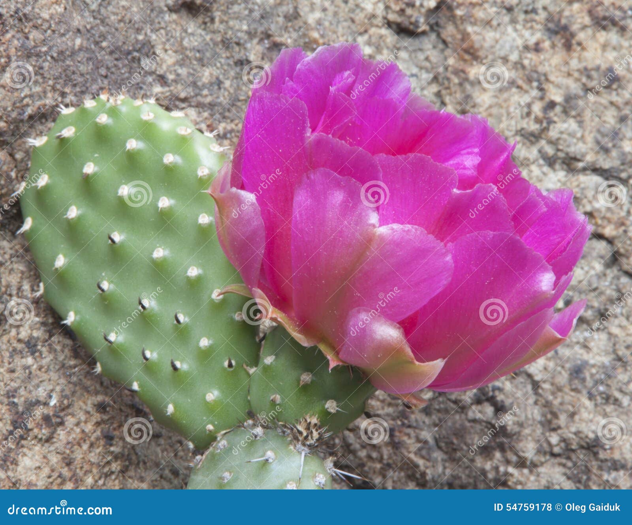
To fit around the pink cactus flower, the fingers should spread 79 millimetres.
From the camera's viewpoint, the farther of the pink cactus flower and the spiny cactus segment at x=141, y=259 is the spiny cactus segment.
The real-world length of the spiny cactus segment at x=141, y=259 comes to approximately 88 millimetres.
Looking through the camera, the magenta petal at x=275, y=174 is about 206 millimetres away.
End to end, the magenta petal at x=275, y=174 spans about 43 millimetres.
